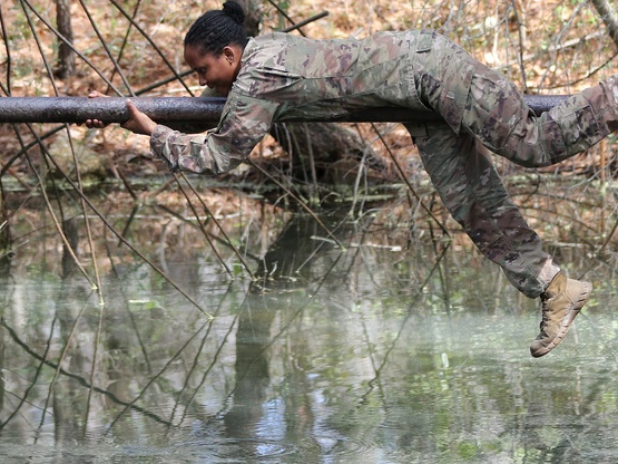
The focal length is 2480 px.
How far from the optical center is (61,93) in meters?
24.9

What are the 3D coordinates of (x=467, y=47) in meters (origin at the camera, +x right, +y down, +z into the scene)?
(1.06, -1.24, 16.63)

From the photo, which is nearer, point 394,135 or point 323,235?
point 323,235

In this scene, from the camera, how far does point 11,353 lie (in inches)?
462

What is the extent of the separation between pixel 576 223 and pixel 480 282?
3823 mm

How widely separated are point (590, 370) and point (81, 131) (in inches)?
555

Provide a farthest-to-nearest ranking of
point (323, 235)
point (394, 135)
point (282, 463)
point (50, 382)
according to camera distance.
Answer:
point (394, 135), point (323, 235), point (50, 382), point (282, 463)

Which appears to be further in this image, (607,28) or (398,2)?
(398,2)

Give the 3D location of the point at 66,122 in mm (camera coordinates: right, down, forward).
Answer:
(-836, -378, 8579)

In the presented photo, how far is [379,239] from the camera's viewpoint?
1740 centimetres

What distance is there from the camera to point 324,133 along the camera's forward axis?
21.3 meters

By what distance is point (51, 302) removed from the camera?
1372 centimetres

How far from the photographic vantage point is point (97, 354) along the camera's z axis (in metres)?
11.6

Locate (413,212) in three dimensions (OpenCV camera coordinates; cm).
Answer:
(69, -13, 1646)

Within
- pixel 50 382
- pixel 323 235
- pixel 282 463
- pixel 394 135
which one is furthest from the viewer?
pixel 394 135

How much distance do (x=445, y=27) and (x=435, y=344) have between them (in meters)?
3.48

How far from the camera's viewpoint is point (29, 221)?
19372 millimetres

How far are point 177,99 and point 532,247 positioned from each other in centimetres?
141

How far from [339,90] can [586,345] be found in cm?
325

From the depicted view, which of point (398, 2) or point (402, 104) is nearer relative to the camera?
point (402, 104)

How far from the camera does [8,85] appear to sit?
13.7 metres

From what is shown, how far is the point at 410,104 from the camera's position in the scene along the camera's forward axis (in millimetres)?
8542

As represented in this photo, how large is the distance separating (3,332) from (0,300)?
1.36 meters
